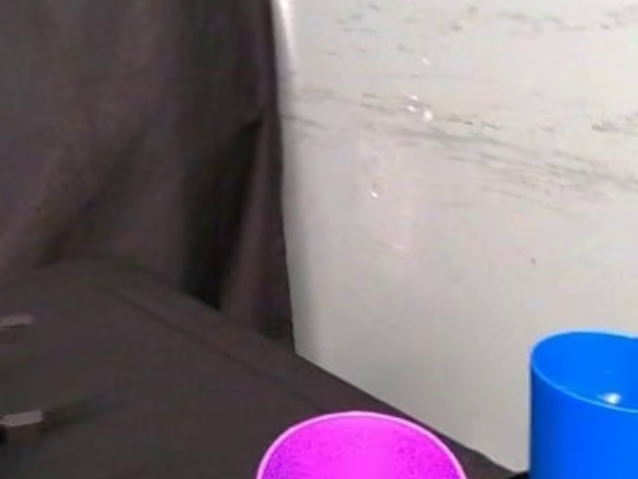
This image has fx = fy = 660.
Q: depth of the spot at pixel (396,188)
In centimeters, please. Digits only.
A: 84.5
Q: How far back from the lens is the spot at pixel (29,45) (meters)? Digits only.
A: 0.768
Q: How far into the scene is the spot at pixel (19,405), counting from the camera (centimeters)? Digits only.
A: 52.4
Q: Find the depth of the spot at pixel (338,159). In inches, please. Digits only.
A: 36.2
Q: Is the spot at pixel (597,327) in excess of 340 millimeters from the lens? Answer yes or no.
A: yes
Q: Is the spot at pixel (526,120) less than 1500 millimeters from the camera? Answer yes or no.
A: yes
